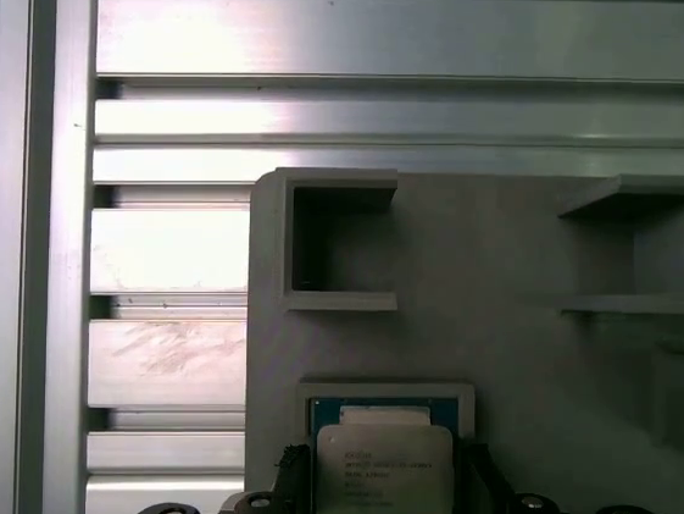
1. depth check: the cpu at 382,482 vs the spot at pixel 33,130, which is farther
spot at pixel 33,130
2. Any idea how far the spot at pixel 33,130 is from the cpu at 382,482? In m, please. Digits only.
0.173
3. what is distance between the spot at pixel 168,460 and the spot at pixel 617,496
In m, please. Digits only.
0.158
